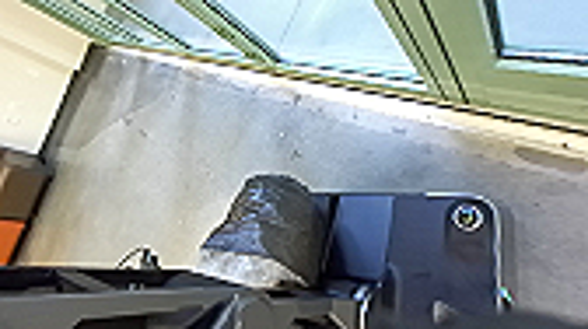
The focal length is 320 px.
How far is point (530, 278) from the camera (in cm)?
79.2
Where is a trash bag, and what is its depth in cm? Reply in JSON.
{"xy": [271, 232], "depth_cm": 71.1}
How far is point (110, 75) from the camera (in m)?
3.058
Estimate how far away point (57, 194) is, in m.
2.997
